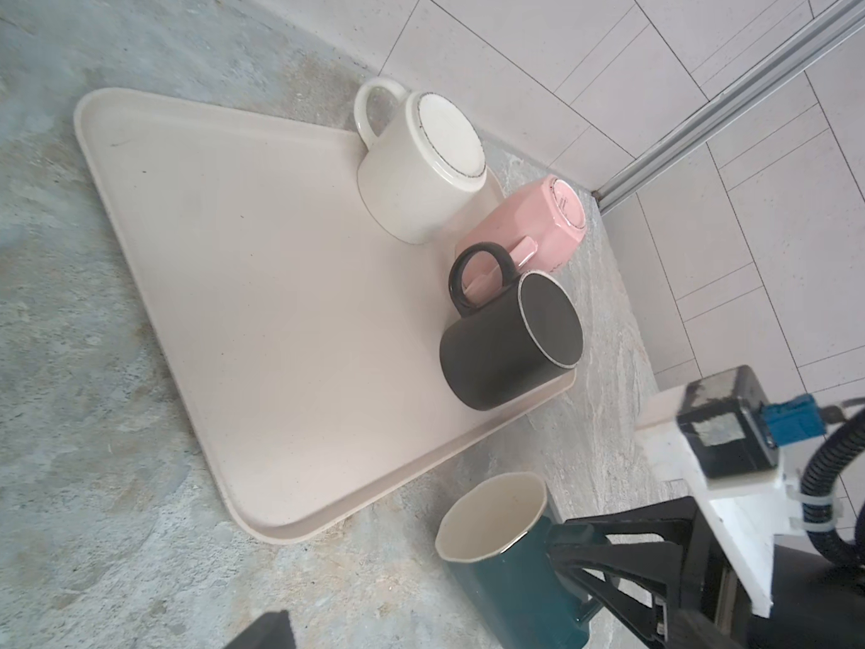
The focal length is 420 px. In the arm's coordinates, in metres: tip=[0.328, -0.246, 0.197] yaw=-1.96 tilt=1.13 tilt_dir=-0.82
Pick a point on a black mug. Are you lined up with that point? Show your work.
Black mug: at (512, 346)
Where the gripper would land if it went straight down: (244, 627)
Error right in the picture ≈ 0.117 m
Error up in the picture ≈ 0.171 m
Picture right, in the arm's axes = (cos(yaw), sin(yaw)) = (cos(-1.96), sin(-1.96)) = (-0.379, -0.925)
Picture up, in the arm's axes = (-sin(yaw), cos(yaw)) = (0.925, -0.379)
Move = error right * picture right + error up * picture up = 0.117 * (-0.379, -0.925) + 0.171 * (0.925, -0.379) = (0.114, -0.173) m
Goal = tip + move = (0.328, -0.246) + (0.114, -0.173) = (0.442, -0.419) m
Length of the move = sqrt(0.114^2 + (-0.173)^2) = 0.207 m
Lined up (within 0.02 m)? 0.207 >= 0.02, so no
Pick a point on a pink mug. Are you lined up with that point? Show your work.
Pink mug: at (537, 223)
Where the gripper would land if it went straight down: (244, 627)
Error right in the picture ≈ 0.129 m
Error up in the picture ≈ 0.282 m
Picture right, in the arm's axes = (cos(yaw), sin(yaw)) = (cos(-1.96), sin(-1.96)) = (-0.379, -0.925)
Picture up, in the arm's axes = (-sin(yaw), cos(yaw)) = (0.925, -0.379)
Move = error right * picture right + error up * picture up = 0.129 * (-0.379, -0.925) + 0.282 * (0.925, -0.379) = (0.212, -0.226) m
Goal = tip + move = (0.328, -0.246) + (0.212, -0.226) = (0.540, -0.472) m
Length of the move = sqrt(0.212^2 + (-0.226)^2) = 0.310 m
Lined up (within 0.02 m)? 0.310 >= 0.02, so no
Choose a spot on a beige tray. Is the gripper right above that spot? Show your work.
Beige tray: at (302, 312)
Where the gripper would land if it went straight down: (244, 627)
Error right in the picture ≈ -0.010 m (measured parallel to the ground, though from here the point appears right of the landing spot)
Error up in the picture ≈ 0.178 m
Picture right, in the arm's axes = (cos(yaw), sin(yaw)) = (cos(-1.96), sin(-1.96)) = (-0.379, -0.925)
Picture up, in the arm's axes = (-sin(yaw), cos(yaw)) = (0.925, -0.379)
Move = error right * picture right + error up * picture up = -0.010 * (-0.379, -0.925) + 0.178 * (0.925, -0.379) = (0.168, -0.058) m
Goal = tip + move = (0.328, -0.246) + (0.168, -0.058) = (0.496, -0.304) m
Length of the move = sqrt(0.168^2 + (-0.058)^2) = 0.178 m
Lined up (within 0.02 m)? 0.178 >= 0.02, so no
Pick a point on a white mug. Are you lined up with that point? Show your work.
White mug: at (424, 163)
Where the gripper would land if it went straight down: (244, 627)
Error right in the picture ≈ 0.029 m
Error up in the picture ≈ 0.286 m
Picture right, in the arm's axes = (cos(yaw), sin(yaw)) = (cos(-1.96), sin(-1.96)) = (-0.379, -0.925)
Picture up, in the arm's axes = (-sin(yaw), cos(yaw)) = (0.925, -0.379)
Move = error right * picture right + error up * picture up = 0.029 * (-0.379, -0.925) + 0.286 * (0.925, -0.379) = (0.254, -0.135) m
Goal = tip + move = (0.328, -0.246) + (0.254, -0.135) = (0.582, -0.381) m
Length of the move = sqrt(0.254^2 + (-0.135)^2) = 0.288 m
Lined up (within 0.02 m)? 0.288 >= 0.02, so no
